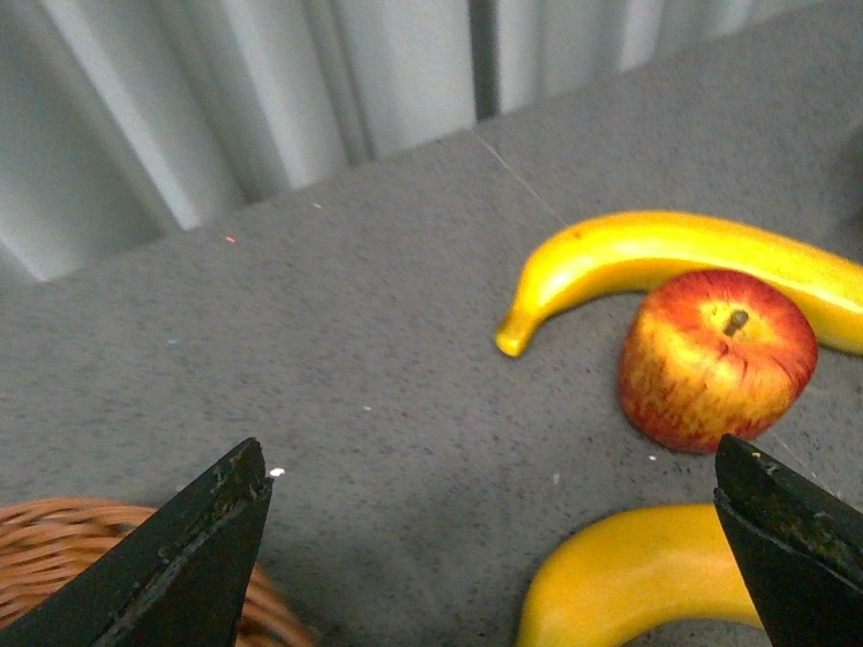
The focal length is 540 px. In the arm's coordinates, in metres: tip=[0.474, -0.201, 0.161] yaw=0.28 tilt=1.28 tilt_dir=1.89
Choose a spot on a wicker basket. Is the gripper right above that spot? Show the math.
Wicker basket: at (51, 538)
Going straight down, the gripper lands at: (493, 634)
Error right in the image ≈ -0.141 m
Error up in the image ≈ 0.015 m
Image right, in the arm's axes = (cos(yaw), sin(yaw)) = (cos(0.28), sin(0.28)) = (0.961, 0.276)
Image up, in the arm's axes = (-sin(yaw), cos(yaw)) = (-0.276, 0.961)
Move = error right * image right + error up * image up = -0.141 * (0.961, 0.276) + 0.015 * (-0.276, 0.961) = (-0.140, -0.025) m
Goal = tip + move = (0.474, -0.201) + (-0.140, -0.025) = (0.334, -0.226) m
Distance to move = sqrt((-0.140)^2 + (-0.025)^2) = 0.142 m
Lined up (within 0.02 m)? 0.142 >= 0.02, so no
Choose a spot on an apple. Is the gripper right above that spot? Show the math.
Apple: at (720, 351)
Going straight down, the gripper lands at: (493, 634)
Error right in the image ≈ 0.089 m
Error up in the image ≈ 0.074 m
Image right, in the arm's axes = (cos(yaw), sin(yaw)) = (cos(0.28), sin(0.28)) = (0.961, 0.276)
Image up, in the arm's axes = (-sin(yaw), cos(yaw)) = (-0.276, 0.961)
Move = error right * image right + error up * image up = 0.089 * (0.961, 0.276) + 0.074 * (-0.276, 0.961) = (0.065, 0.096) m
Goal = tip + move = (0.474, -0.201) + (0.065, 0.096) = (0.539, -0.105) m
Distance to move = sqrt(0.065^2 + 0.096^2) = 0.116 m
Lined up (within 0.02 m)? 0.116 >= 0.02, so no
